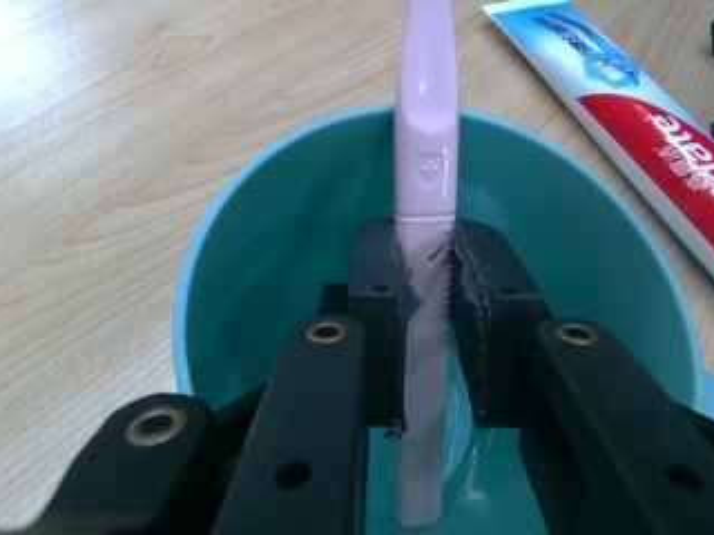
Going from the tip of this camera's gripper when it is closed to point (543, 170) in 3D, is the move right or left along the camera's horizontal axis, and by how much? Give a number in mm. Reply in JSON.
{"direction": "right", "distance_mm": 19}

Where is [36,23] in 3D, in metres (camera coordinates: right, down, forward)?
(-0.144, -0.111, 0.229)

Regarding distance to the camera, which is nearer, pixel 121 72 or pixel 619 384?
pixel 619 384

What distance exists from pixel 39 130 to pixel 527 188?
200 millimetres

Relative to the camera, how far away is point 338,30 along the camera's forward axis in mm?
250

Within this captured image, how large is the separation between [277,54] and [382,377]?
0.662 ft

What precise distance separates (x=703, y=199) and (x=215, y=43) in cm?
23.2

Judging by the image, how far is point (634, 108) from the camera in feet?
0.693

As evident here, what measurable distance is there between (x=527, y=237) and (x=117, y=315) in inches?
5.59

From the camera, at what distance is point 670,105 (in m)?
0.212

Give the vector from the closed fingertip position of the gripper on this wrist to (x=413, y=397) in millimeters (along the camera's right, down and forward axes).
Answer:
(-5, 28, 0)

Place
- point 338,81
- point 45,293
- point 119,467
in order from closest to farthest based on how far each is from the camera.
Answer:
point 119,467
point 45,293
point 338,81

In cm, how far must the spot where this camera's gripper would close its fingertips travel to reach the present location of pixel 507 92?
17.4

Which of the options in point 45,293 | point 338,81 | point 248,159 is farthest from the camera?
point 338,81

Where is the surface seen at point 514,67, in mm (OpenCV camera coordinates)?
(85, -107, 253)

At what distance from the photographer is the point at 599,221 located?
0.102 meters

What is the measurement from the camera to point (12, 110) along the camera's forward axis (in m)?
0.207

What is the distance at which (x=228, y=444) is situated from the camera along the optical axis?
0.227 ft

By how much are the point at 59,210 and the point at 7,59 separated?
83 mm

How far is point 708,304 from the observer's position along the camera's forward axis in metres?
0.203

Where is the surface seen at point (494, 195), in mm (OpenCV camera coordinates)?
(30, -16, 104)

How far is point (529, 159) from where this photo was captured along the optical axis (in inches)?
3.64

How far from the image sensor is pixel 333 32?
0.249 metres

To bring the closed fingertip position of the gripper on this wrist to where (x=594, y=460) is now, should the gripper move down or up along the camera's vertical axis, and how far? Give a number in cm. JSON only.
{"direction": "down", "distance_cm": 2.1}

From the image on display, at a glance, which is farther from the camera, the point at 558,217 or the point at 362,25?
the point at 362,25

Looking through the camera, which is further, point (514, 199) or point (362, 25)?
point (362, 25)

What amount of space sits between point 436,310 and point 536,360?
0.034m
